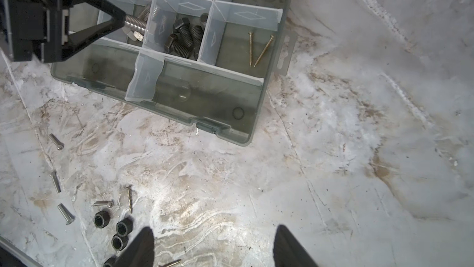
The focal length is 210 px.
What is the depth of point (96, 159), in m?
0.339
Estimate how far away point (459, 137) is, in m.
0.208
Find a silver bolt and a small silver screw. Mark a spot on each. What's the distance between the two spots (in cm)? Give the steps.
Silver bolt: at (68, 217), depth: about 35.4 cm
Small silver screw: at (54, 174), depth: about 36.2 cm
Gap in the image plane: about 7.2 cm
Depth gap = 36.2 - 35.4 = 0.8 cm
Straight-line distance = sqrt(gap in the image plane^2 + depth gap^2) = sqrt(7.2^2 + 0.8^2) = 7.2 cm
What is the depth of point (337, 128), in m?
0.239
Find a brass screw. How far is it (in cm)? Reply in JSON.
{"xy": [259, 61], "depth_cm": 26.2}
